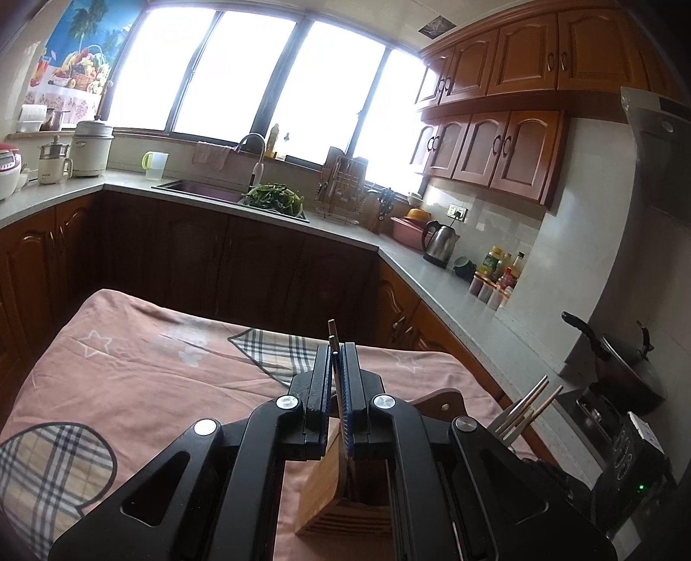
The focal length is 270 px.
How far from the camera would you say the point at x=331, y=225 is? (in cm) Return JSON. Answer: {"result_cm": 136.3}
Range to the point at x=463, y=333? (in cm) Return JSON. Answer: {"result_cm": 64.6}
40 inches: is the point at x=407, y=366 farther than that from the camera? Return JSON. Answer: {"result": false}
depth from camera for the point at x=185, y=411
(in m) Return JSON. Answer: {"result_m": 0.259}
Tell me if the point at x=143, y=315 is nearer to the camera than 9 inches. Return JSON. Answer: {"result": false}
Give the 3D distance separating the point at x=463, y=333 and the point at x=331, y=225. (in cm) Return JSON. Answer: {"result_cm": 91.2}
